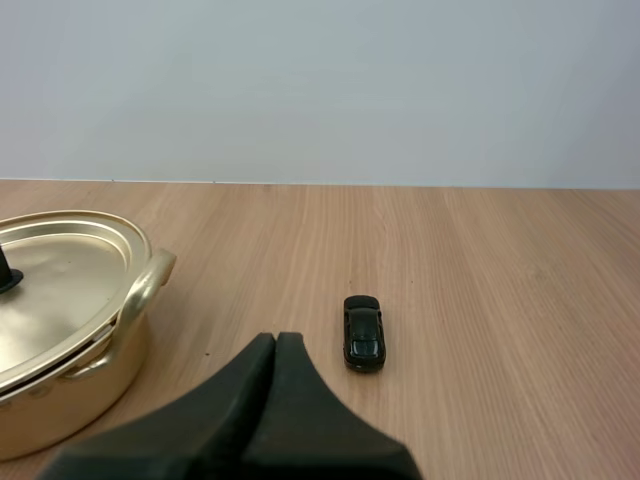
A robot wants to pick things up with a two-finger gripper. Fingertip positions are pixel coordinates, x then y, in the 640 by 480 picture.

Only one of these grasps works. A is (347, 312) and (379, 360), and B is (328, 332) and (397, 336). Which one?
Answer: B

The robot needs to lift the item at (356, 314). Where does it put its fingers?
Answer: [[328, 336], [396, 336]]

